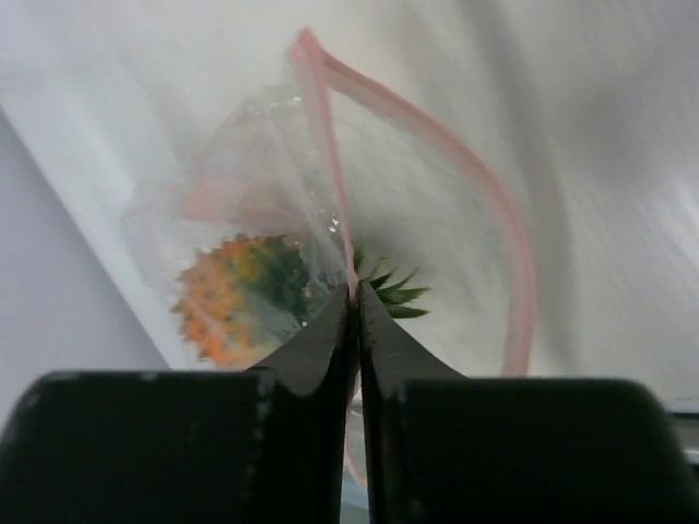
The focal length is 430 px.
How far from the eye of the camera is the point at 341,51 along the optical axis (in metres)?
0.253

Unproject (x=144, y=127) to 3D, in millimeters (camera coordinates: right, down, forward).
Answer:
(-222, -113, 448)

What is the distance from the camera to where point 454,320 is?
27.8 cm

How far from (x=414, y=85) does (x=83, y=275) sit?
829mm

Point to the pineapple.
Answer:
[224,295]

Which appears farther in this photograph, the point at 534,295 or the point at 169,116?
the point at 169,116

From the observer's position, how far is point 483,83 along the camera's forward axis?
0.208m

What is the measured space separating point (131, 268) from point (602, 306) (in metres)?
0.680

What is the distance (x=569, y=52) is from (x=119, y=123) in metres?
0.474

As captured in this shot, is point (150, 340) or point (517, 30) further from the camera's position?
point (150, 340)

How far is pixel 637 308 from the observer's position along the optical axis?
204 millimetres

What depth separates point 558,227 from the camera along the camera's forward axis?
214 mm

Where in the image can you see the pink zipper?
[318,100]

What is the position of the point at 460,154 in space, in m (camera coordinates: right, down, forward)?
(0.058, -0.044, 0.230)

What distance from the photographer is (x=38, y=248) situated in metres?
0.786

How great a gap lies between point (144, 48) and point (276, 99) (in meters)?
0.174

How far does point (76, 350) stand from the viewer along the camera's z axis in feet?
2.523

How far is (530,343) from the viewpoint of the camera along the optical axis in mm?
246

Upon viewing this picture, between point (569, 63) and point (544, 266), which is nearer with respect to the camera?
point (569, 63)
